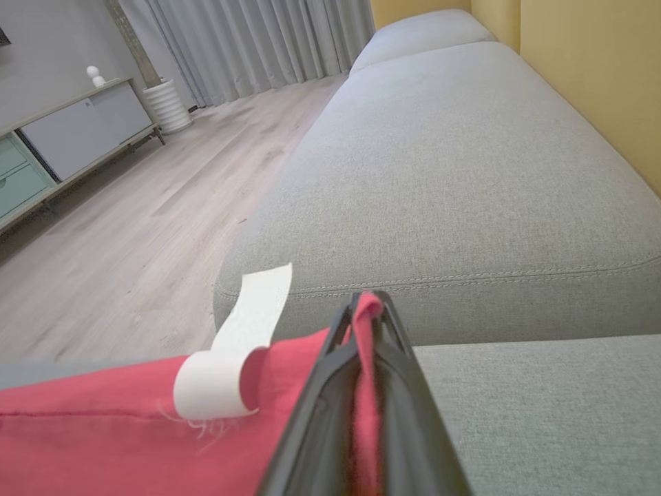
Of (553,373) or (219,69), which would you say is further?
(219,69)

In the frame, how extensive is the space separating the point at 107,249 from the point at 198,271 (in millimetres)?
631

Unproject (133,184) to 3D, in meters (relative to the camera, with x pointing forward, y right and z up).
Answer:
(2.143, -1.164, 0.369)

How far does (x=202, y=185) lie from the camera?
5.855ft

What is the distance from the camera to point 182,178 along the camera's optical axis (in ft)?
6.534

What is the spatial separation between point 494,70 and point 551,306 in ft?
2.188

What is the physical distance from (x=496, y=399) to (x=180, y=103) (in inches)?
132.99

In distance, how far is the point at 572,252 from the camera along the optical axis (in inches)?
11.72

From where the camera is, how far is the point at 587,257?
0.291 m

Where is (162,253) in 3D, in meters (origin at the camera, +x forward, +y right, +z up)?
(1.322, -0.621, -0.022)

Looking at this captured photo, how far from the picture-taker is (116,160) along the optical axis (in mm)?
2789

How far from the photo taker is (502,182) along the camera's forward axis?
38.3 cm

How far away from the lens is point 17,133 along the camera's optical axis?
1.855 m

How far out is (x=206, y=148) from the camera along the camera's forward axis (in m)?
2.339

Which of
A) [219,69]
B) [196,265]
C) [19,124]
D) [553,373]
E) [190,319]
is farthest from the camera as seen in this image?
[219,69]

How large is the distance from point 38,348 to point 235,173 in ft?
3.560

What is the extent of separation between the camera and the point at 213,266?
114.0cm

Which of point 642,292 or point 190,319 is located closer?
point 642,292

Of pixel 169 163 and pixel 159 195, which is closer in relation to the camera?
pixel 159 195

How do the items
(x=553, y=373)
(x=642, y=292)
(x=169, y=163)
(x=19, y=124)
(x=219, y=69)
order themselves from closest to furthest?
(x=553, y=373), (x=642, y=292), (x=19, y=124), (x=169, y=163), (x=219, y=69)

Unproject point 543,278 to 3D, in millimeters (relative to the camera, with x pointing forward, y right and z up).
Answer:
(299, 200, -28)

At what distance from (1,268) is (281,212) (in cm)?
196.1

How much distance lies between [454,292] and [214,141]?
7.938 ft
